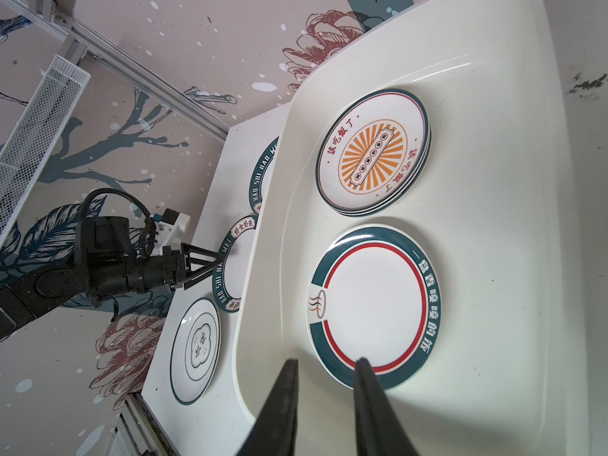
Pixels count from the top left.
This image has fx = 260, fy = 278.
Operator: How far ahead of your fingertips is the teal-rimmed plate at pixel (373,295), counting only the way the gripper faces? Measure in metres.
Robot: Ignoring sideways offset, the teal-rimmed plate at pixel (373,295) is ahead of the fingertips along the tool axis by 0.180m.
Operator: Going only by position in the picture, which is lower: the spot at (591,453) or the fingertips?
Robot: In the picture, the spot at (591,453) appears lower than the fingertips.
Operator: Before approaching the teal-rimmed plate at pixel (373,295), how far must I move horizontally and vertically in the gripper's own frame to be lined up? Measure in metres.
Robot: In the gripper's frame, pointing the fingers straight at the teal-rimmed plate at pixel (373,295) calls for a shift of 0.062m to the right and 0.126m down.
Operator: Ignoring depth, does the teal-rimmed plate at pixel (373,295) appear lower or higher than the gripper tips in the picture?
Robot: In the picture, the teal-rimmed plate at pixel (373,295) appears higher than the gripper tips.
